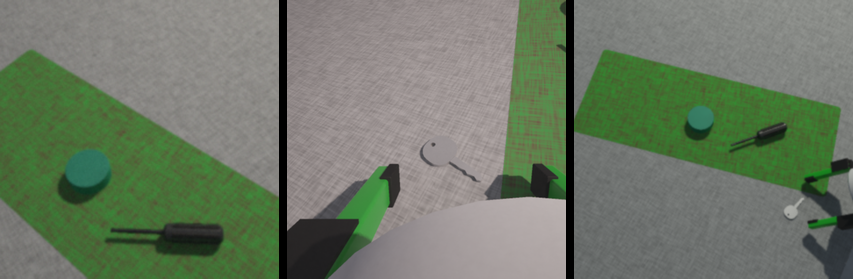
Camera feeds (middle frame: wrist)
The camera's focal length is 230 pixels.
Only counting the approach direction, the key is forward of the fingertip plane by 3.0 cm.
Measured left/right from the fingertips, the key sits 1.2 cm to the left.
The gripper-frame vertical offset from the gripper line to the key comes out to 0.5 cm up.
